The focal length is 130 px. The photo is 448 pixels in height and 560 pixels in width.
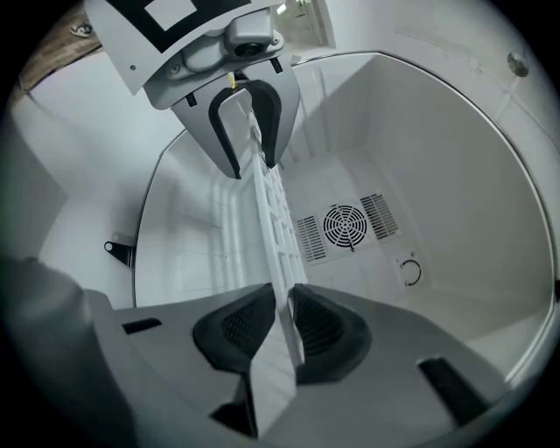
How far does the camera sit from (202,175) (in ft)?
0.859

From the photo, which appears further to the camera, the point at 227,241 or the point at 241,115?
the point at 227,241

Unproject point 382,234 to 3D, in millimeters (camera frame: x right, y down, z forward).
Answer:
(184, 29, 213)

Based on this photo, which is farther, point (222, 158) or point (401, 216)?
point (401, 216)

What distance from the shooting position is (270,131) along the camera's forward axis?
11.2 cm

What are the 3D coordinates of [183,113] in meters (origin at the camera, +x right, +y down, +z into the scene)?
(-0.076, -0.081, 0.069)

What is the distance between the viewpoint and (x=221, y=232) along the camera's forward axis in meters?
0.280

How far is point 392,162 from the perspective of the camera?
0.202m

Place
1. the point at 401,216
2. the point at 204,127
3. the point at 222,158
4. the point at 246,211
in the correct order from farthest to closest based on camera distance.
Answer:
the point at 246,211, the point at 401,216, the point at 222,158, the point at 204,127

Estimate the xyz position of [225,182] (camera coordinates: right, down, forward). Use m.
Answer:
(-0.148, -0.094, 0.312)

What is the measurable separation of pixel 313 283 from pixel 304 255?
58 mm

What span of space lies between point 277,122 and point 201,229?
22.5 cm

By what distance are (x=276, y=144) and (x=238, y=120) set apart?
126 millimetres

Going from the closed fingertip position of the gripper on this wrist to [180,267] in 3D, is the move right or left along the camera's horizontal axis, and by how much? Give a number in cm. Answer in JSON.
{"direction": "left", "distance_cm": 15.2}

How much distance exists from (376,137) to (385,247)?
22.0cm

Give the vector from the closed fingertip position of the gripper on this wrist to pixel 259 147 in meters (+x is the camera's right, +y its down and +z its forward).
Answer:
(-0.022, -0.139, 0.039)

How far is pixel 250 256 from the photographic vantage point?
0.301 metres

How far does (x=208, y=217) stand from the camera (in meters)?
0.257

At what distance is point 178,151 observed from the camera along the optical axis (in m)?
0.198

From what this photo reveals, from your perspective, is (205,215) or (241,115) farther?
(205,215)

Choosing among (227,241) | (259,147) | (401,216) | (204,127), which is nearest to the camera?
(204,127)

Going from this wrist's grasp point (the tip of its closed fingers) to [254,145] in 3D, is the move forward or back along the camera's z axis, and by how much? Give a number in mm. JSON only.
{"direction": "forward", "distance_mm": 36}

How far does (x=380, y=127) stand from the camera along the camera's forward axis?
7.44 inches

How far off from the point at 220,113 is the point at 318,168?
0.229 metres

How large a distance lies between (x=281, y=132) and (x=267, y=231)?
0.096 meters

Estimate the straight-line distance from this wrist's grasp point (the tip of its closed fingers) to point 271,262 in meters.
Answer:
0.017

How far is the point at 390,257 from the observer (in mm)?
196
